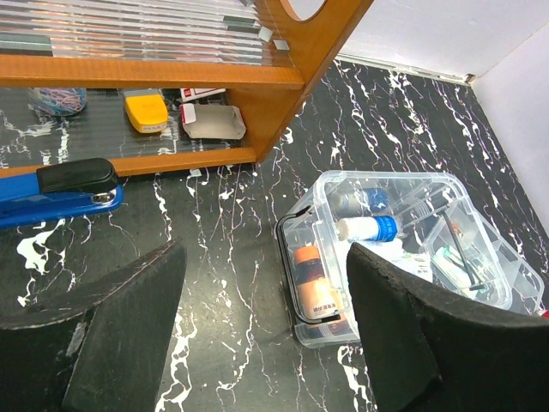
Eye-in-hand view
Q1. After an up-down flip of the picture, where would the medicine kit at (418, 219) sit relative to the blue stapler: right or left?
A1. Right.

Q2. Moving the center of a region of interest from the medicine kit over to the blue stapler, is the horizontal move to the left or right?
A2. Left.

